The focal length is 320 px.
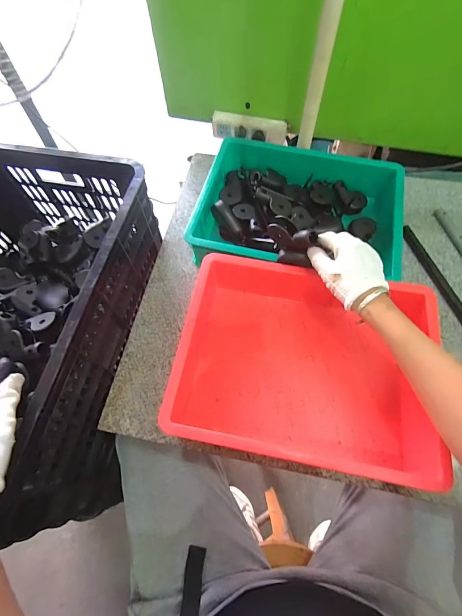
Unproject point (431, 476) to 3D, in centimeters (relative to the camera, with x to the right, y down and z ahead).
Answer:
(22.7, 19.0, 37.2)

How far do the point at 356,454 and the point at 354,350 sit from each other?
5.89 inches

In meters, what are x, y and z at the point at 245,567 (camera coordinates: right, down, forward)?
(0.021, 0.372, 0.474)

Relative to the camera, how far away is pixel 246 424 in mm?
472

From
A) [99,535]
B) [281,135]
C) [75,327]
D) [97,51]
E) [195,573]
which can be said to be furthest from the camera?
[99,535]

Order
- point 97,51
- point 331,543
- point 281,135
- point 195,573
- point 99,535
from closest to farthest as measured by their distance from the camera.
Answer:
1. point 195,573
2. point 331,543
3. point 281,135
4. point 97,51
5. point 99,535

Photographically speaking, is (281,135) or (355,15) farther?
(281,135)

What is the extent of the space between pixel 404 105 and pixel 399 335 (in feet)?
1.825

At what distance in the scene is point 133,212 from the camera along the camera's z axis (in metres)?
0.486

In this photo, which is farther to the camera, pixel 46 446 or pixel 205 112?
pixel 205 112

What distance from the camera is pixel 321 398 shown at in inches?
19.11

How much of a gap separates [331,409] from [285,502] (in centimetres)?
77.7

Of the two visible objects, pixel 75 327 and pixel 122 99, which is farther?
pixel 122 99

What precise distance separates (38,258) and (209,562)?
566 millimetres

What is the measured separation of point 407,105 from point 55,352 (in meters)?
0.784

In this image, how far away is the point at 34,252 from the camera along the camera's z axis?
591 millimetres

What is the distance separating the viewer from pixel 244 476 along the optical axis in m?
1.124

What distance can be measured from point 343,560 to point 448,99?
83.9cm

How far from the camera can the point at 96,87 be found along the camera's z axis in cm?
85.6

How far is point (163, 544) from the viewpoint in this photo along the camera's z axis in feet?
1.550

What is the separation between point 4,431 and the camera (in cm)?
30.6

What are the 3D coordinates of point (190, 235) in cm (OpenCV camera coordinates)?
(-6.5, -11.8, 52.4)

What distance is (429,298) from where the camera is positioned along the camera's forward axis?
0.462 m
